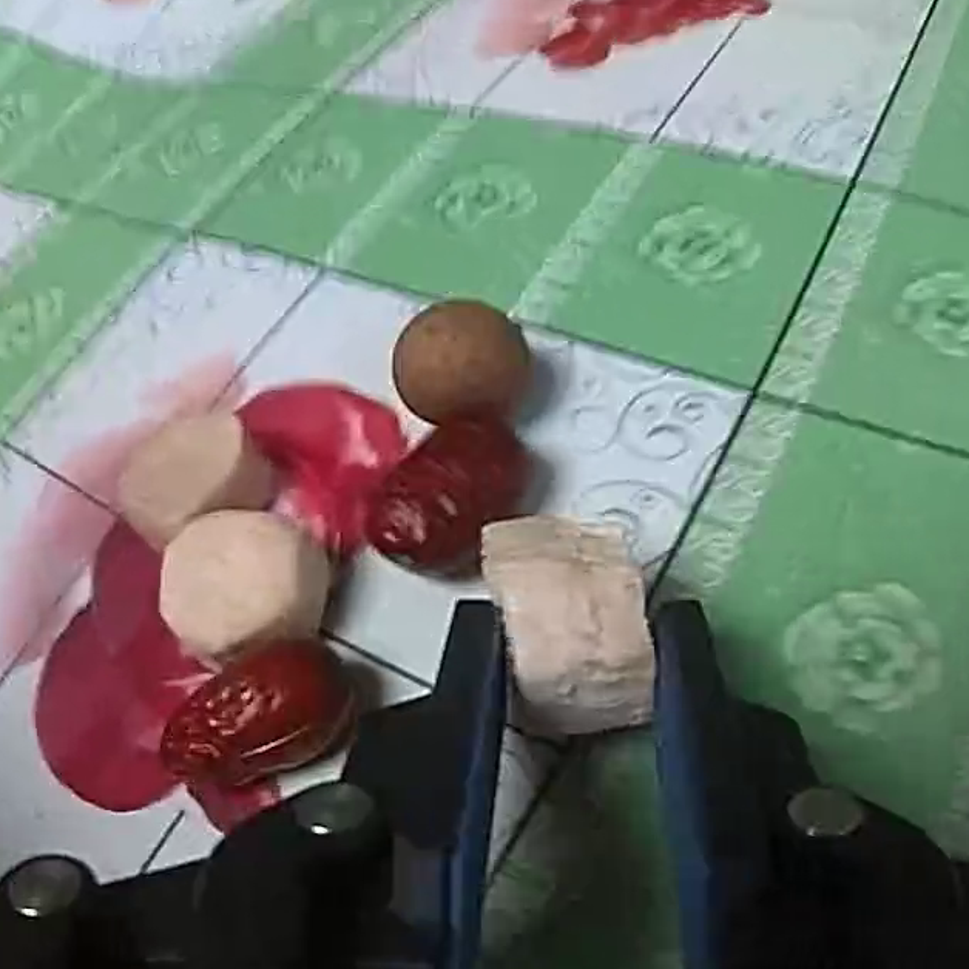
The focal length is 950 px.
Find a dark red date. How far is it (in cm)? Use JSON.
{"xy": [465, 482], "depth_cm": 13.6}
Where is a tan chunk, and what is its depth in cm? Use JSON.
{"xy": [241, 579], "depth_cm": 13.2}
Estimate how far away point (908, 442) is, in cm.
14.5
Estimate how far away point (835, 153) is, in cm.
19.2
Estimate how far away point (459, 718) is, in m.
0.09
